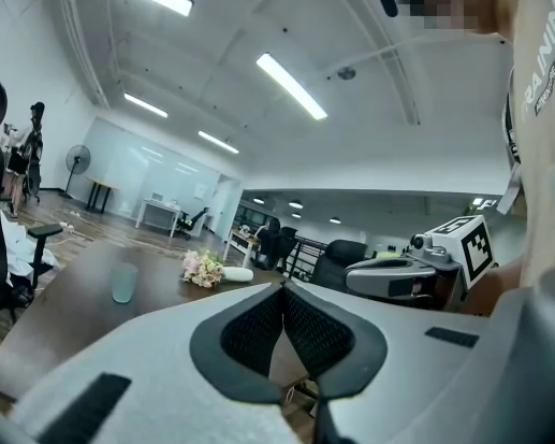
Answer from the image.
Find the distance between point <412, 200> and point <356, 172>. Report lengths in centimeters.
roughly 211.1cm

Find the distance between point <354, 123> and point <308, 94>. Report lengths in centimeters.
roughly 171.0cm

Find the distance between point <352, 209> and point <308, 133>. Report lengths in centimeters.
roughly 244.2cm

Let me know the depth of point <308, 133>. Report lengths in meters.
roughly 3.823m

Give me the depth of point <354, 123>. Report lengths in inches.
roughly 111.8in

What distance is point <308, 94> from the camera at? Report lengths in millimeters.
roughly 1715mm

